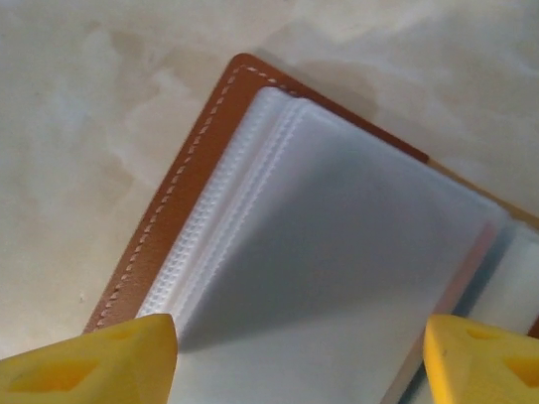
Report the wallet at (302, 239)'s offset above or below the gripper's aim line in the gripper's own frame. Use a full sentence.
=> The up/down move of the end effector in its own frame that lines it up with the wallet at (302, 239) is 15 millimeters up.
